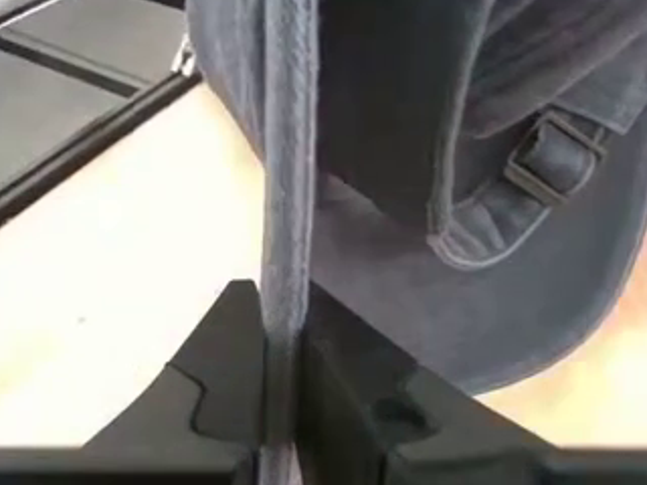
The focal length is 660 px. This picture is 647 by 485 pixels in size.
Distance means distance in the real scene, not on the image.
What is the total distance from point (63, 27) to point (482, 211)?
307.3 centimetres

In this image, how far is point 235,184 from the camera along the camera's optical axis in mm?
453

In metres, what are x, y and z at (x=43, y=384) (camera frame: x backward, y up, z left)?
(-0.309, -0.071, 0.137)

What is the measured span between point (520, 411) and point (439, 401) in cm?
29.3

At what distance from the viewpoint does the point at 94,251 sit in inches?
15.10

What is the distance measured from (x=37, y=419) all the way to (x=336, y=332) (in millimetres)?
258

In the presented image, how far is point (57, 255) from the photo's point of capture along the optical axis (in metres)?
0.376

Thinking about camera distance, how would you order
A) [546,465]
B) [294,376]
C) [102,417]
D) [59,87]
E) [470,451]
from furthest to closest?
1. [59,87]
2. [102,417]
3. [294,376]
4. [470,451]
5. [546,465]

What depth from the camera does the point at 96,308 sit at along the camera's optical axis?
0.351 m

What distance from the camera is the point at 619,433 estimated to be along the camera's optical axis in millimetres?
345

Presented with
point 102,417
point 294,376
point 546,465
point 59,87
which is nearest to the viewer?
point 546,465

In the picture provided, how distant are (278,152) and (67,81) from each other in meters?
2.590

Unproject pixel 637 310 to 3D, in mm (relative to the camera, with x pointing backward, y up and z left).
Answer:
(-414, -37, -174)

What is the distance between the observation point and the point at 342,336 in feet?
0.282

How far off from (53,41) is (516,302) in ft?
9.631

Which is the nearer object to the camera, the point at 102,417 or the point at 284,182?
the point at 284,182

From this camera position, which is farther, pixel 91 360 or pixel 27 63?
pixel 27 63

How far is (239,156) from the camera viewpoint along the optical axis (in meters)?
0.481

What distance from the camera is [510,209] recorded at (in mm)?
154

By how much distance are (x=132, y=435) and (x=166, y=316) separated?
304 mm

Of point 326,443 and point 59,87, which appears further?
point 59,87

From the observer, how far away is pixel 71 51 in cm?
262.6

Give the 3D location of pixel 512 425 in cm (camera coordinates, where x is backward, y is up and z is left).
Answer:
(-6.8, -1.7, -1.7)
